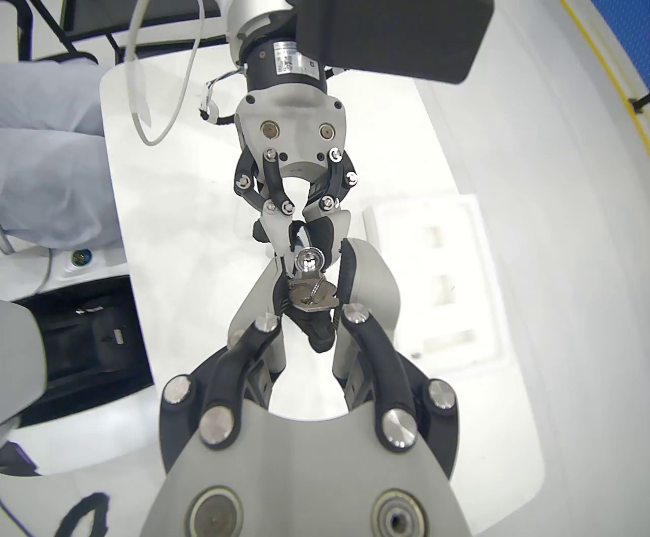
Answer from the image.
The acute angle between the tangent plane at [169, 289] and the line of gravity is 90°.
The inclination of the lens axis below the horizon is 79°.
